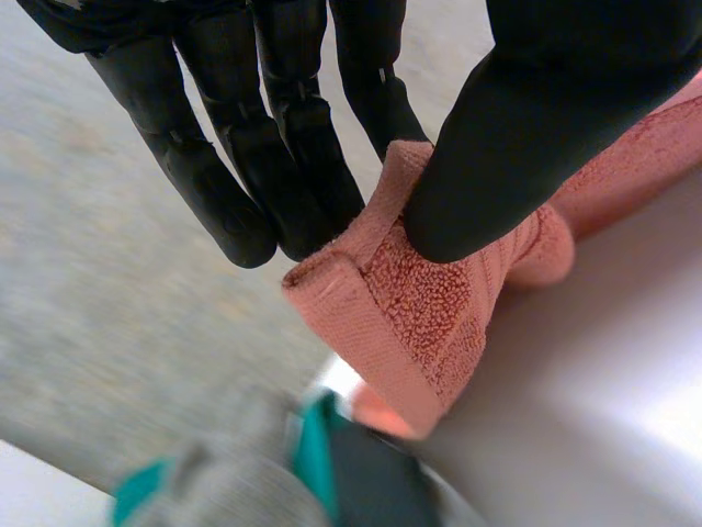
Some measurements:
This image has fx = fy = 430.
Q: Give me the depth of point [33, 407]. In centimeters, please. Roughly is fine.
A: Depth: 49 centimeters.
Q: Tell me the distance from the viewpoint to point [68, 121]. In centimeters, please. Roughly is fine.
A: 48 centimeters, roughly.
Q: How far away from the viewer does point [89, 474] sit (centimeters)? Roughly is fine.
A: Roughly 52 centimeters.
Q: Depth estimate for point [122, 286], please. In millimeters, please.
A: 509 millimeters.
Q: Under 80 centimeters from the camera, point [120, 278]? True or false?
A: true
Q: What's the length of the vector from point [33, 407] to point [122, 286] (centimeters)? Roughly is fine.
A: Close to 17 centimeters.
